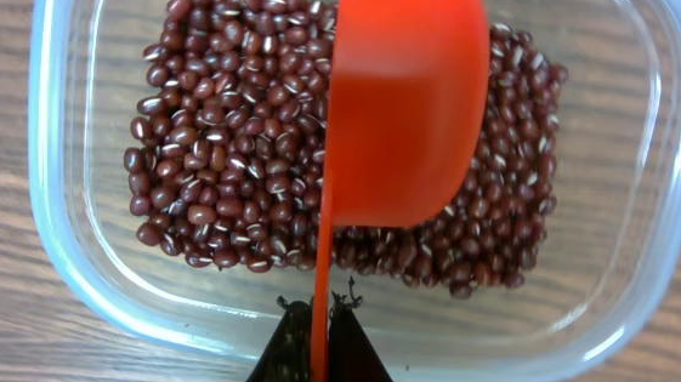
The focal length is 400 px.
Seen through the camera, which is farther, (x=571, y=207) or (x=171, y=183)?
(x=571, y=207)

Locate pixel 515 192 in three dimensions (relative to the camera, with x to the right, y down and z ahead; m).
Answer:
(0.059, 0.000, 0.134)

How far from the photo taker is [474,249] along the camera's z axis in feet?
0.435

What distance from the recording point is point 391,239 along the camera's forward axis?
0.134 m

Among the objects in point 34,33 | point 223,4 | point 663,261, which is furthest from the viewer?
point 663,261

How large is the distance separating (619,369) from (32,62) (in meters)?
0.289

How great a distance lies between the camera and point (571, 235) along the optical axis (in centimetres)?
17.4

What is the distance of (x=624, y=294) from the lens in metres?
0.180

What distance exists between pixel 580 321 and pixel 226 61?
7.34 inches

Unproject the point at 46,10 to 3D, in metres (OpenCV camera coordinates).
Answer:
(-0.117, -0.072, 0.150)

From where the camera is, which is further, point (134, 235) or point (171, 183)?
point (134, 235)

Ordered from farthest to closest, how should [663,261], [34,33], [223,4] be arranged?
[663,261]
[34,33]
[223,4]

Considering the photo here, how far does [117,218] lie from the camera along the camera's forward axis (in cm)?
16.6

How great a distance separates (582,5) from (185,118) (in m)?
0.159

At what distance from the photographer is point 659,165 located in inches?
6.71

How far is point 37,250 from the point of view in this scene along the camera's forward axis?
0.167 metres

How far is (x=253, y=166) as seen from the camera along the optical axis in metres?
0.127

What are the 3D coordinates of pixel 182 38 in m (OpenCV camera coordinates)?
(-0.052, -0.051, 0.127)

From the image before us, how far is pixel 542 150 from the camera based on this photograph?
0.440 ft

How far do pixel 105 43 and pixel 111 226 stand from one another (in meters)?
0.076

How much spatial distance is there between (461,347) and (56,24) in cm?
22.0

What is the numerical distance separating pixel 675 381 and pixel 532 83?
0.535 ft

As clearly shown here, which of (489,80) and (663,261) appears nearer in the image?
(489,80)
